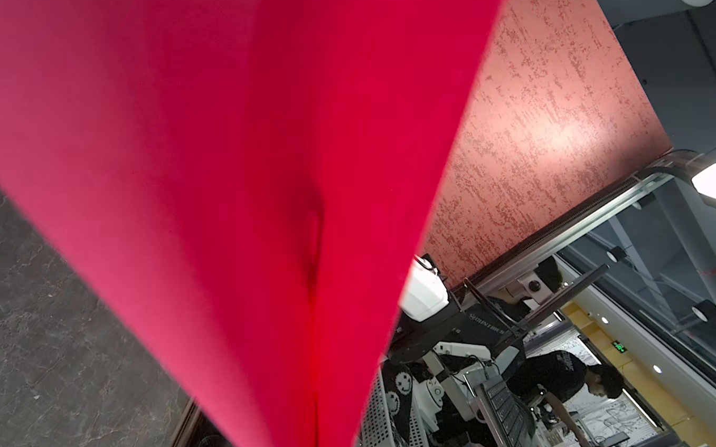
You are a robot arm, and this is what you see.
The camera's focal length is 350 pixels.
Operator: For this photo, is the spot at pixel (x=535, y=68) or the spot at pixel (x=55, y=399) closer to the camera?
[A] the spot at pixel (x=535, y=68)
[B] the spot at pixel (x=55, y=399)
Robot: B
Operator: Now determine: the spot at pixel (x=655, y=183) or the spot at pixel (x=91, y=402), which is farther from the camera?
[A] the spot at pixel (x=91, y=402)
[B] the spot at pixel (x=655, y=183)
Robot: B
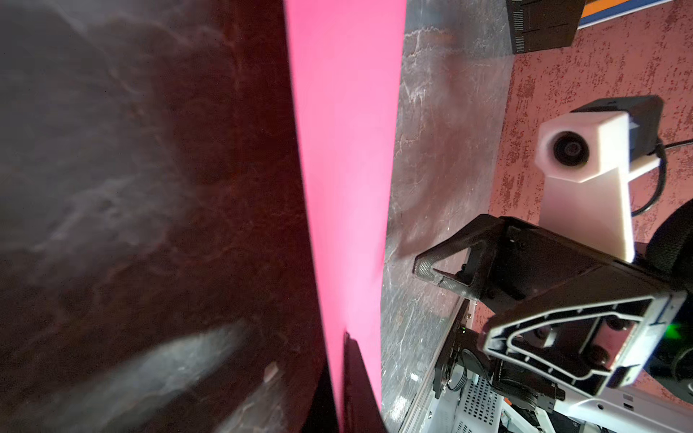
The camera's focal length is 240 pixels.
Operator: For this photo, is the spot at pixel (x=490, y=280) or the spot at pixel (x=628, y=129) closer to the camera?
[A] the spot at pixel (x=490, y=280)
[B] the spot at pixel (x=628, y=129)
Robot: B
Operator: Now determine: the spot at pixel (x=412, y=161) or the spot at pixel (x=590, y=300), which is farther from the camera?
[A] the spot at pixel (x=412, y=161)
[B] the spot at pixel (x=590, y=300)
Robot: A
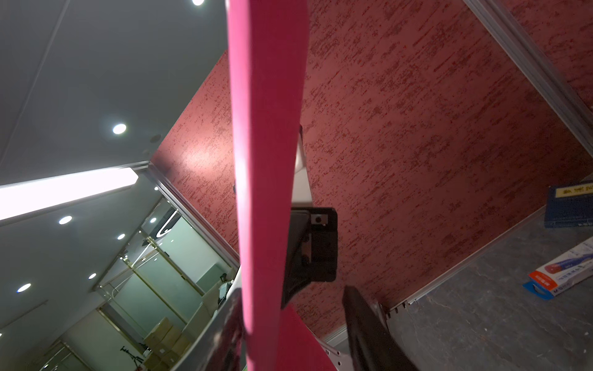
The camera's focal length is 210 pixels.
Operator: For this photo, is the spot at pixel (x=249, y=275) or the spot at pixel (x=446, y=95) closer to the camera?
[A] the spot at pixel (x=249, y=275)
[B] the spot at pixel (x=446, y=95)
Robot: A
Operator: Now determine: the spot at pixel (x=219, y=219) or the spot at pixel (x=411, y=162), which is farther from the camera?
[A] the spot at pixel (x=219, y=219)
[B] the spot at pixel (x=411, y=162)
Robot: A
